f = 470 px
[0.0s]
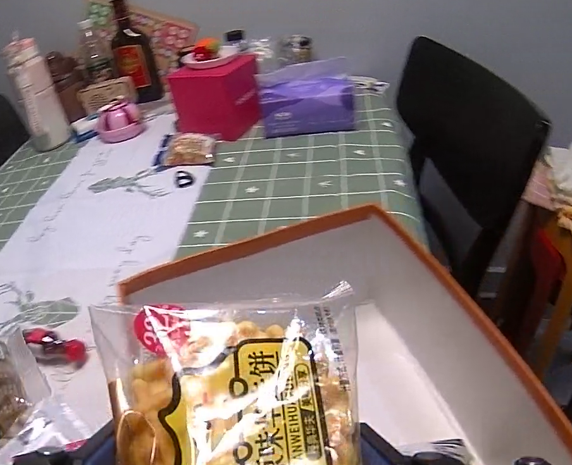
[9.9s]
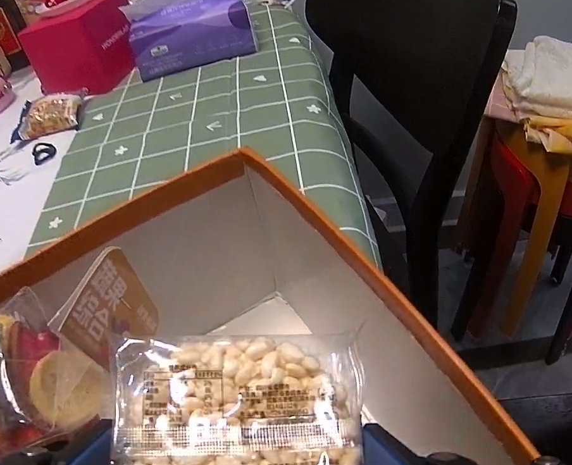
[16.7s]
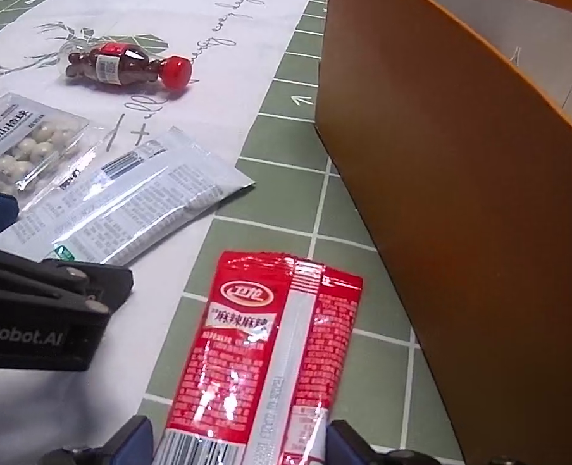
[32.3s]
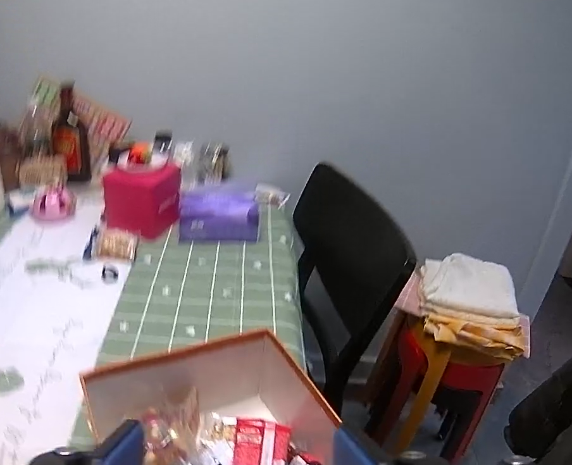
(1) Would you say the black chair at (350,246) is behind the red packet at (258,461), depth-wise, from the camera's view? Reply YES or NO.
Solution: YES
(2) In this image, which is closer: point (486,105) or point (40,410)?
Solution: Point (40,410)
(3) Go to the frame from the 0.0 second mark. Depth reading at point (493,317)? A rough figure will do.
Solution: 1201 millimetres
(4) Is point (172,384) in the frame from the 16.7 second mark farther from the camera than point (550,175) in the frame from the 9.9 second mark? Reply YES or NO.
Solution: NO
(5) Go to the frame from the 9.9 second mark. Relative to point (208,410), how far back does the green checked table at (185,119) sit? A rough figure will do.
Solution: 357 millimetres
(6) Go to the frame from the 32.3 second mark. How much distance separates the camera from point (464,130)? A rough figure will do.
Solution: 1134 millimetres
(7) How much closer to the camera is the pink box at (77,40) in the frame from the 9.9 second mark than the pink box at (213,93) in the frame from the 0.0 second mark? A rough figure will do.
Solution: 212 millimetres
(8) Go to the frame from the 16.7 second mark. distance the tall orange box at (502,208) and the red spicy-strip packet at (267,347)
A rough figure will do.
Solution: 89 millimetres
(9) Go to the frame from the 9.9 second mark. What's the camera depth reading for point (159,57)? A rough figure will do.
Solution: 556 millimetres
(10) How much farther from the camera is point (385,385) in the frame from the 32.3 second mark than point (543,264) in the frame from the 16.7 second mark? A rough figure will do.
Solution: 1074 millimetres
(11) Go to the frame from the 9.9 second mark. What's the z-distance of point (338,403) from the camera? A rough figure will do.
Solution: 133 millimetres
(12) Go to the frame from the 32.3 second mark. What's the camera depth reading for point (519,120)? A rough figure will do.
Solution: 1121 millimetres
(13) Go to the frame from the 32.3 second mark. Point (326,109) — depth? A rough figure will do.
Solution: 1100 millimetres
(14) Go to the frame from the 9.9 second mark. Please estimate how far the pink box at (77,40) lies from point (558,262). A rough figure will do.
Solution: 1163 millimetres
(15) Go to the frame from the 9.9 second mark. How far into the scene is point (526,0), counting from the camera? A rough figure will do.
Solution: 800 millimetres
